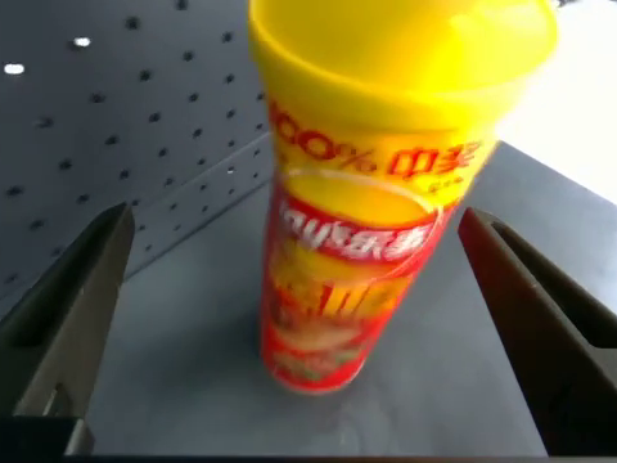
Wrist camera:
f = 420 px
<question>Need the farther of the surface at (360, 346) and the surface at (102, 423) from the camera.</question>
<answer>The surface at (102, 423), by depth.</answer>
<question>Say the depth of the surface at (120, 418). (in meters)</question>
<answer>That's 0.229 m.</answer>
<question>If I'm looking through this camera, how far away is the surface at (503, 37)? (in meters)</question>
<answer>It's about 0.086 m away.</answer>
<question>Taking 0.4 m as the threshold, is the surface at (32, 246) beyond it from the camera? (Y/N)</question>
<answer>N</answer>
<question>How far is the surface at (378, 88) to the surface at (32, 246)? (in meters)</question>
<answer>I'd say 0.216 m.</answer>
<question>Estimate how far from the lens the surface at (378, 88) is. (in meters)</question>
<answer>That's 0.078 m.</answer>
